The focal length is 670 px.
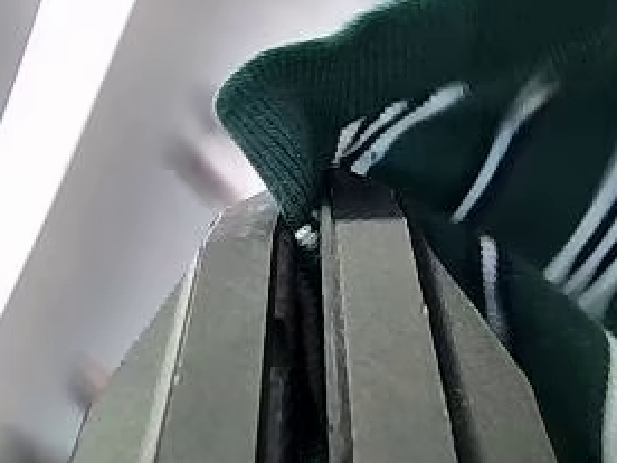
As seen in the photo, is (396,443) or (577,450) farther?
(577,450)

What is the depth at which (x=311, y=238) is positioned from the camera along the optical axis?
8.3 cm

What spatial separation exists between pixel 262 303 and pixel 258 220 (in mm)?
15

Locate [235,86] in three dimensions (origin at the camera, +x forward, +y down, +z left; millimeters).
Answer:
(81, -18, 9)

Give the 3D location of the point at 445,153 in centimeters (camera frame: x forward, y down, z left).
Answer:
(10.4, -1.2, -2.1)

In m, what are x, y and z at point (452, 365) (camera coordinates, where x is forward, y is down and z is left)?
(0.065, 0.012, -0.013)

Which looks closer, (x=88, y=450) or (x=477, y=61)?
(x=88, y=450)

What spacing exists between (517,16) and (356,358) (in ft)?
0.206

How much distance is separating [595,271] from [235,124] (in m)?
0.070

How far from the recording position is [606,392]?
0.292ft

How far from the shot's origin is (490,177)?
108 millimetres

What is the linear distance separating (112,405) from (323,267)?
0.084ft

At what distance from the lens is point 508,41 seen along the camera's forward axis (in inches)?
3.97

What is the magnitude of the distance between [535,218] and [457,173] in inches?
0.66

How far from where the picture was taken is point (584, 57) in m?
0.107

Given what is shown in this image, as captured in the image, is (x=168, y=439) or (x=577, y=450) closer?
(x=168, y=439)

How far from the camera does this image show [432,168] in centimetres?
10.4

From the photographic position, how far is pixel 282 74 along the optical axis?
8.3cm

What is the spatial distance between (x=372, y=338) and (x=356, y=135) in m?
0.035

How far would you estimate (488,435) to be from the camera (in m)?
0.061

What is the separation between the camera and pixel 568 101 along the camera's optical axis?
0.108m
